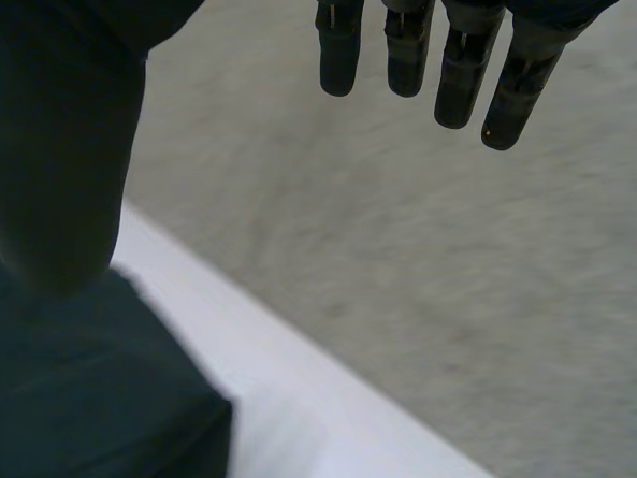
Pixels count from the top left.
Where along the depth axis is point (211, 38), counting from the camera, in inches? Tell me briefly. Answer: The camera is 28.2 in from point (211, 38).
I'm checking: point (291, 47) further than 20 in from the camera? Reply YES or NO. Answer: YES
Depth of point (631, 439) from the viewer, in inches? Tell me briefly. Answer: Depth: 23.2 in.
what's the real distance point (266, 316) to point (632, 436)
Measure in inches. Tell me briefly. Answer: Roughly 22.3 in.
Compute the depth of point (599, 336) in camera coordinates. Measure in inches. Tell me briefly. Answer: Approximately 23.1 in.
